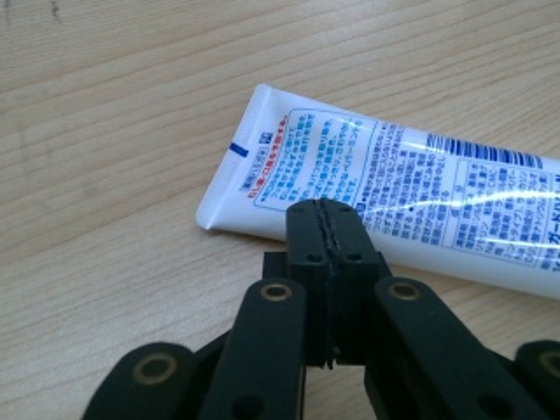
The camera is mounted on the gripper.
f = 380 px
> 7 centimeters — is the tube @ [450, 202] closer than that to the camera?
no
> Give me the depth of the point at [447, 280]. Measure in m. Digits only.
0.127
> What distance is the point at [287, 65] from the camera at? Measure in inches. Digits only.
6.5
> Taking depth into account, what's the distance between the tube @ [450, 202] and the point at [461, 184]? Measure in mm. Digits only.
7
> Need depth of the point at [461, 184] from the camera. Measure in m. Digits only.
0.121
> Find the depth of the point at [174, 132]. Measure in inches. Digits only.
5.9
